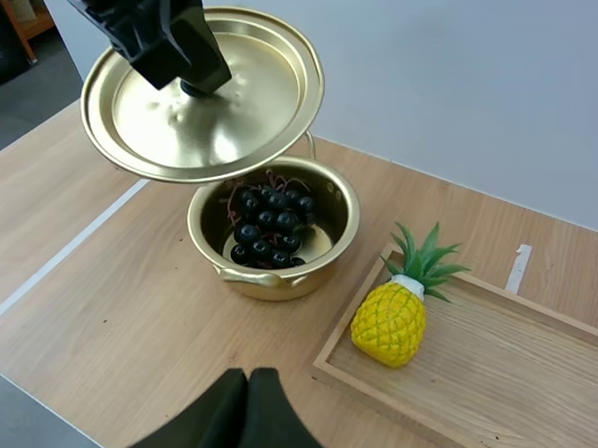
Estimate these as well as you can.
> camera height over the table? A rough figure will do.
380 millimetres
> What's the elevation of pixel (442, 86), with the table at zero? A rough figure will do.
118 millimetres
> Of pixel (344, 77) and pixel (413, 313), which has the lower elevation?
pixel (413, 313)
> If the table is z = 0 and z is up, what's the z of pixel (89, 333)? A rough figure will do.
0 millimetres
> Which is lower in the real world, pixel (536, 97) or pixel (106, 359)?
pixel (106, 359)
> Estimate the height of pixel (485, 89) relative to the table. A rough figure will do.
128 millimetres
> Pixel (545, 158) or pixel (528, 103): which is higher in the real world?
pixel (528, 103)
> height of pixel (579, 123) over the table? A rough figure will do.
119 millimetres
